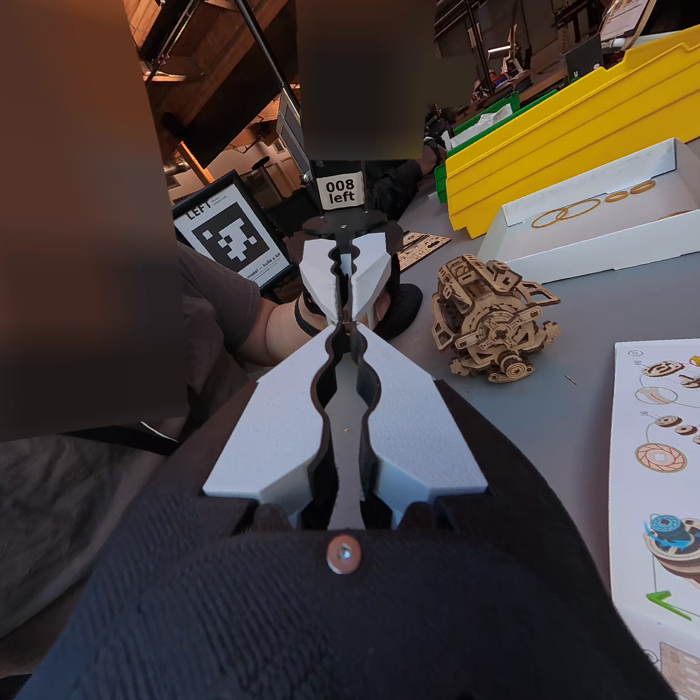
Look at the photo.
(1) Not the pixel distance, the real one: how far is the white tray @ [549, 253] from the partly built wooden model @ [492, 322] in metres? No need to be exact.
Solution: Close to 0.14 m.
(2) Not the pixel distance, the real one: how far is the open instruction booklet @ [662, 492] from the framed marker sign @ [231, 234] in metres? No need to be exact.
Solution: Close to 0.94 m.
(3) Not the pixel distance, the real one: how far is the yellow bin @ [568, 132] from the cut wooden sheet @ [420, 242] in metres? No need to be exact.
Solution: Close to 0.26 m.
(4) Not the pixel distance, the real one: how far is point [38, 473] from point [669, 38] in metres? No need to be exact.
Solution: Close to 0.79 m.
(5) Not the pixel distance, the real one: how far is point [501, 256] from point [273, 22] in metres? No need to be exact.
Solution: Close to 5.80 m.
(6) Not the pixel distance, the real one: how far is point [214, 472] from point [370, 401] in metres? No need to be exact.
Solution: Close to 0.05 m.
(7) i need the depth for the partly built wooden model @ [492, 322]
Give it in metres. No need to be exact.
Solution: Roughly 0.18 m from the viewpoint.
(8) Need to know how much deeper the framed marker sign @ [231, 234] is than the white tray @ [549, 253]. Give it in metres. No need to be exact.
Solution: About 0.57 m further away.
